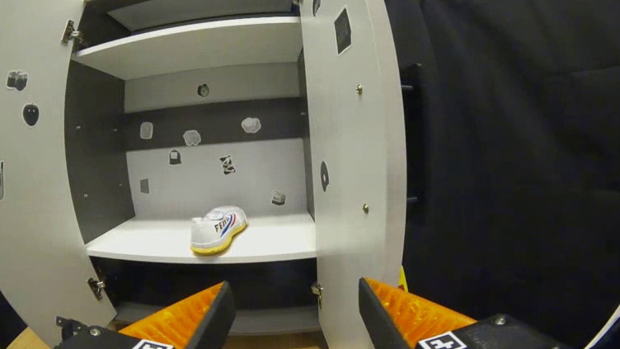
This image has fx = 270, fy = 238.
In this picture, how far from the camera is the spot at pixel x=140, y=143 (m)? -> 0.640
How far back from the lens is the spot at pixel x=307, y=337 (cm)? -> 57.3
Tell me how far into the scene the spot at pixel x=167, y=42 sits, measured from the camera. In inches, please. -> 16.5
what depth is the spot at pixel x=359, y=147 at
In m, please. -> 0.203
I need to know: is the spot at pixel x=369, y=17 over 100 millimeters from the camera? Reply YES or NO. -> YES.
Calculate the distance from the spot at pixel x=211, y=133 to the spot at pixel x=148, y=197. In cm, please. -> 28.9
